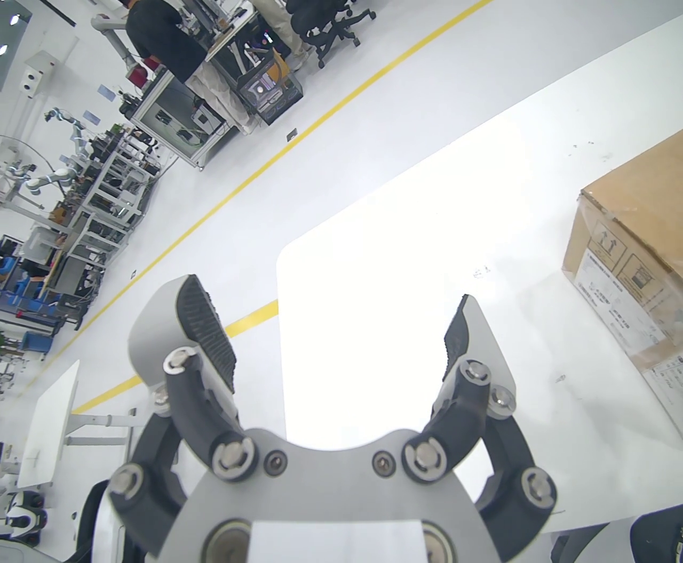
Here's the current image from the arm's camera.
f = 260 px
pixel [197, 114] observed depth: 2618 mm
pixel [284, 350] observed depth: 534 mm
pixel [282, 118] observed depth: 2342 mm
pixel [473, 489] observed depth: 291 mm
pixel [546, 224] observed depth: 352 mm
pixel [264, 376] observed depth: 1348 mm
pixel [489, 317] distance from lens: 354 mm
